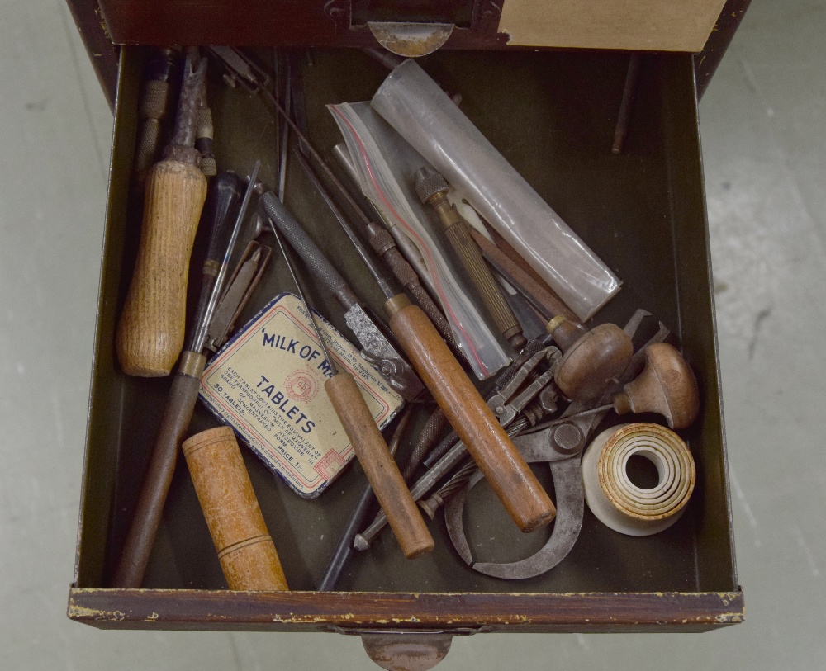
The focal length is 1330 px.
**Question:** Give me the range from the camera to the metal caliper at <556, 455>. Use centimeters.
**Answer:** 68.1 centimeters

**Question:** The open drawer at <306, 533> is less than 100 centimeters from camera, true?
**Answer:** Yep

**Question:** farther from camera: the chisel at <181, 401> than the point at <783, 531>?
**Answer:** Nope

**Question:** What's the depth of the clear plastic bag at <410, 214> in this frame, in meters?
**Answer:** 0.715 meters

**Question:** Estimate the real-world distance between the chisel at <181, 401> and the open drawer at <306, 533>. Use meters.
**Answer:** 0.094 meters

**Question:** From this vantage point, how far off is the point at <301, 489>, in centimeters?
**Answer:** 68.7 centimeters

